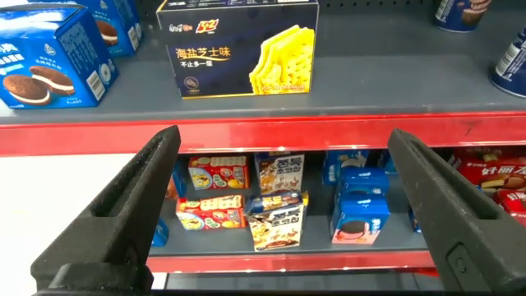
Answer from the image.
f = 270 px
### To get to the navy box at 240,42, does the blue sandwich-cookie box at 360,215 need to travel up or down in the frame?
Up.

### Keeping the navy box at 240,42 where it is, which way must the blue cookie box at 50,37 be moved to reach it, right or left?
Right.

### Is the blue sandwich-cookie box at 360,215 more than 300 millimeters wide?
No.

